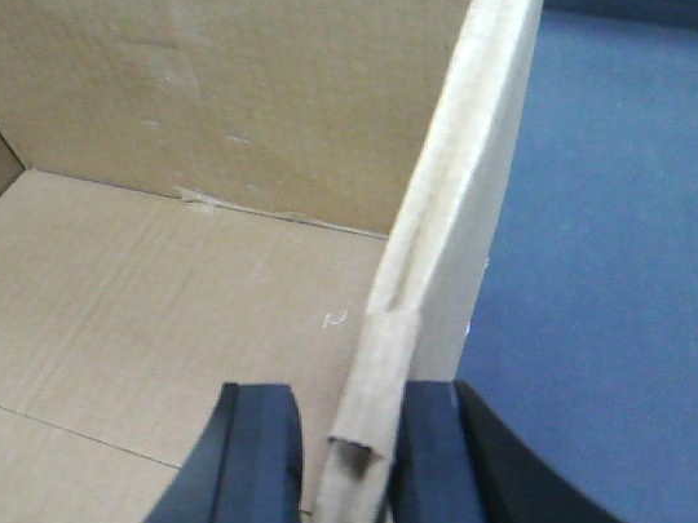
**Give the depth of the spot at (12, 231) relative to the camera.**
387 millimeters

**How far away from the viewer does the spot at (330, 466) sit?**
94 millimeters

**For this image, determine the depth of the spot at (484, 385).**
466 millimeters

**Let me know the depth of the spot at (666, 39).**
770 millimeters

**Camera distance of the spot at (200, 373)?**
318 millimeters

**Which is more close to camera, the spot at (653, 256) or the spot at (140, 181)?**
the spot at (140, 181)

